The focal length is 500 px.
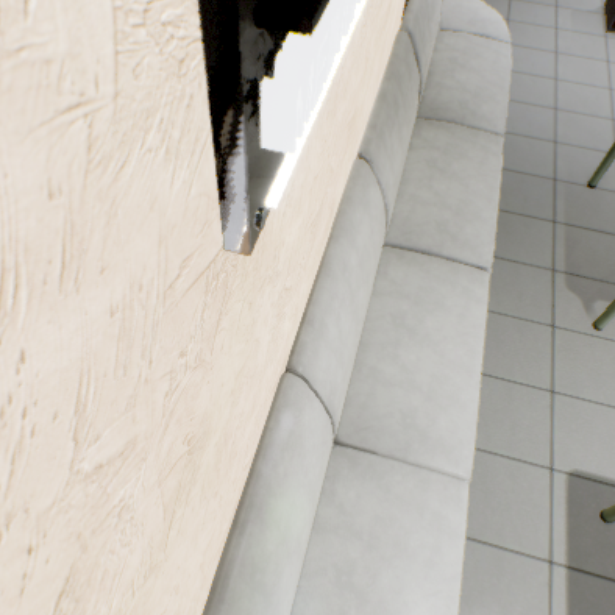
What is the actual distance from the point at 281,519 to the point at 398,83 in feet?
7.90

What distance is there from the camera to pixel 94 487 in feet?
2.08

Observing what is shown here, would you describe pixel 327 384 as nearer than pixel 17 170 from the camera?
No

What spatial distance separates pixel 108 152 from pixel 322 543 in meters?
1.66

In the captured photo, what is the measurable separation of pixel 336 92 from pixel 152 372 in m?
1.49

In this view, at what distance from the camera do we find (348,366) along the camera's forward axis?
6.84 ft

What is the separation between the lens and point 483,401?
9.63 ft

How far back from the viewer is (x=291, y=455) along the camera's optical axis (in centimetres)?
158

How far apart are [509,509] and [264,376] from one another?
5.31 feet

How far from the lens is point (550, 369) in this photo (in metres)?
3.11

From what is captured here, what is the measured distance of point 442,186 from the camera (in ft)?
10.1

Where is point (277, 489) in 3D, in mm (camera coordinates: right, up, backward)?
(-97, -571, -1492)

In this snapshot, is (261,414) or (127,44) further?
(261,414)

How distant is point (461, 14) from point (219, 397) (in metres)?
4.30

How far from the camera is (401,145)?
2.91 m

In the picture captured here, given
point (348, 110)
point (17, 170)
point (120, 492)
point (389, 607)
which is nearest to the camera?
point (17, 170)

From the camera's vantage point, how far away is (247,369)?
4.86 feet

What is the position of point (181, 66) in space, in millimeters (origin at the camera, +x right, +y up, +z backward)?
(-155, 288, -643)

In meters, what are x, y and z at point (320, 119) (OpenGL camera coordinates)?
(0.04, 0.60, -1.73)

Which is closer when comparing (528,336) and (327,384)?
(327,384)

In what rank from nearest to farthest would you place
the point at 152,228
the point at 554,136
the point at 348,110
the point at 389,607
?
the point at 152,228
the point at 389,607
the point at 348,110
the point at 554,136

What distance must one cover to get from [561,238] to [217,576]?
351 centimetres

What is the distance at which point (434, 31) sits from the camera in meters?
3.82
